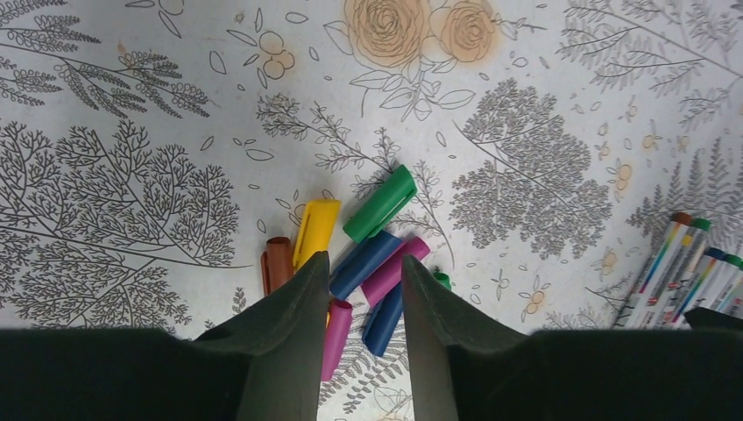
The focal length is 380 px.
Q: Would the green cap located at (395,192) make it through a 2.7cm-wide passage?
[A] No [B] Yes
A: [B]
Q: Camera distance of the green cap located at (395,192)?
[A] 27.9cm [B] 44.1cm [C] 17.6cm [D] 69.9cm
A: [C]
